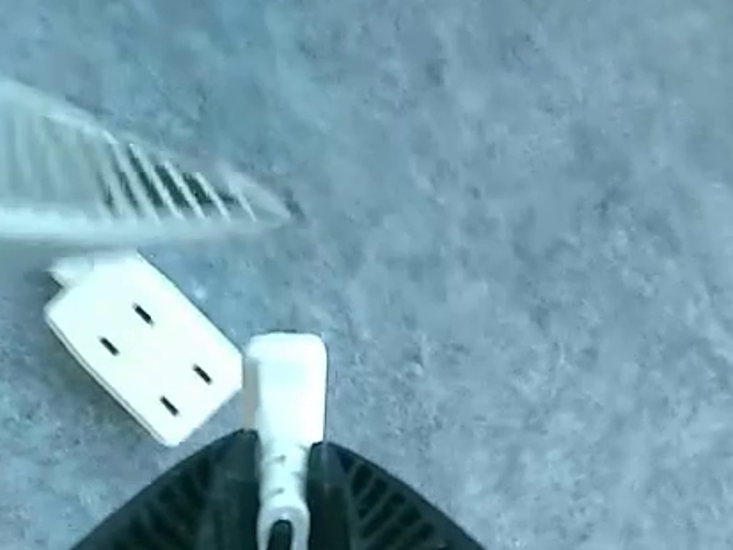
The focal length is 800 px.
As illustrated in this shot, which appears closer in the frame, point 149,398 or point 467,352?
point 149,398

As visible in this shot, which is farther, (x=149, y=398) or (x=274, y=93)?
(x=274, y=93)

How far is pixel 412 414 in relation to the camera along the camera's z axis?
228mm

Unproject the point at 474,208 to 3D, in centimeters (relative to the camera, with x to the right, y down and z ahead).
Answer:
(3.1, -1.9, 23.1)

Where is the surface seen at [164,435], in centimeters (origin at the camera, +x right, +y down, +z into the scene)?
(-5.2, 4.1, 20.3)

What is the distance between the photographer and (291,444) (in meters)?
0.129

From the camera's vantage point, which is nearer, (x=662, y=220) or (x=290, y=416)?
(x=290, y=416)

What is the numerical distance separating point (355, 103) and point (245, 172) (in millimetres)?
37

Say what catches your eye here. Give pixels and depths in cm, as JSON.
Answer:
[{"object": "white socket block", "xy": [146, 346], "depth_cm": 20.4}, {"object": "white plug", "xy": [283, 387], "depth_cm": 13.1}]

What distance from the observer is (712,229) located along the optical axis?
0.238 metres

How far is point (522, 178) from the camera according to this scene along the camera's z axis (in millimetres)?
232

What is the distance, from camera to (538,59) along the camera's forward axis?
0.233 metres

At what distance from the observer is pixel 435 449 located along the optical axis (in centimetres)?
22.8

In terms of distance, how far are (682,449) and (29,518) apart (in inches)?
7.39

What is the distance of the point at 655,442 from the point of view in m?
0.235

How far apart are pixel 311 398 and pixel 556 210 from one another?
12.6 centimetres

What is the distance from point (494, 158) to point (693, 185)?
0.059 metres

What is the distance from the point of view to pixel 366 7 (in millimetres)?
228
